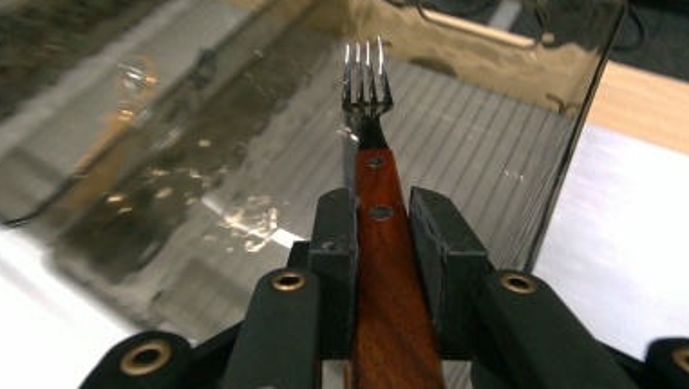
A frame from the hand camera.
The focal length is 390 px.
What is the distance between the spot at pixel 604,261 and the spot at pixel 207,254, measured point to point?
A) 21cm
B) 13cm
A
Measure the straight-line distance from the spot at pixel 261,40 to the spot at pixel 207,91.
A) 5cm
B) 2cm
A
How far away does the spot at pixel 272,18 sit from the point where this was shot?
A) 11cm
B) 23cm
B
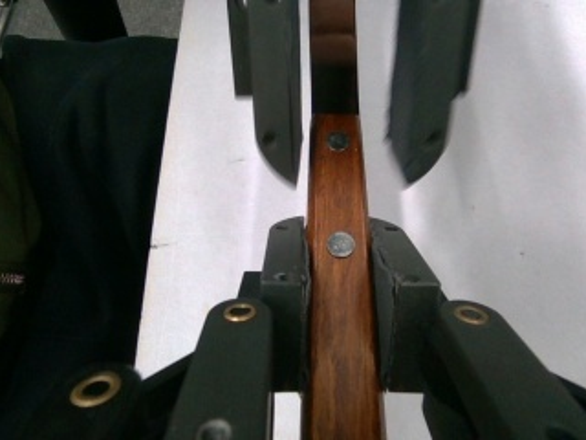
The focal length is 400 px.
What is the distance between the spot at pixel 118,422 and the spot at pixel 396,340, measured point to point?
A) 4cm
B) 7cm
A
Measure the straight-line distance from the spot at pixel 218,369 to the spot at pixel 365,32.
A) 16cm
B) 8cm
A
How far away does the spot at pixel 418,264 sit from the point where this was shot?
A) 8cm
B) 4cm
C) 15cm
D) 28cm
A
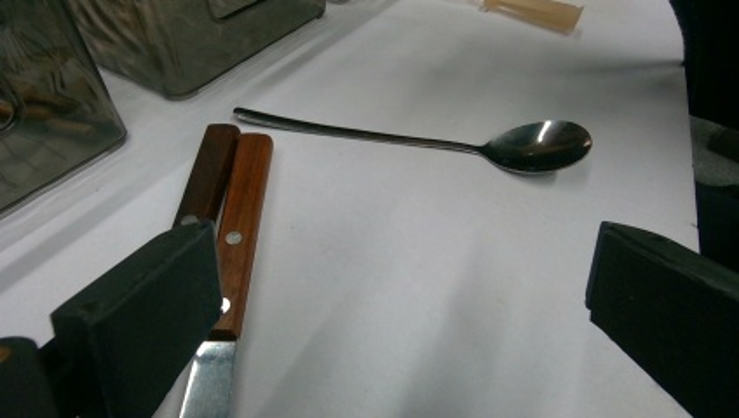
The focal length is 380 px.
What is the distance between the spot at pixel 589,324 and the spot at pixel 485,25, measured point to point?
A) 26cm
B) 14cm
A
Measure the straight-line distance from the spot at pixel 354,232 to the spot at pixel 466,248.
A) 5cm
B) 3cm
A
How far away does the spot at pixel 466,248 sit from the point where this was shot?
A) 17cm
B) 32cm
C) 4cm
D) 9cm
A
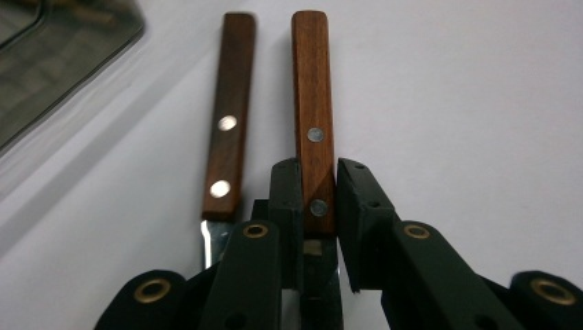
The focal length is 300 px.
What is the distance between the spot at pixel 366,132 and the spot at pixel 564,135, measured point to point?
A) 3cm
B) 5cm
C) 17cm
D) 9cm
D
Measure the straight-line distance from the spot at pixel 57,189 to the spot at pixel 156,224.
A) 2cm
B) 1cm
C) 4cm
C
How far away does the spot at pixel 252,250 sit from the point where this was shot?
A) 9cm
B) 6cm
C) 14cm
B
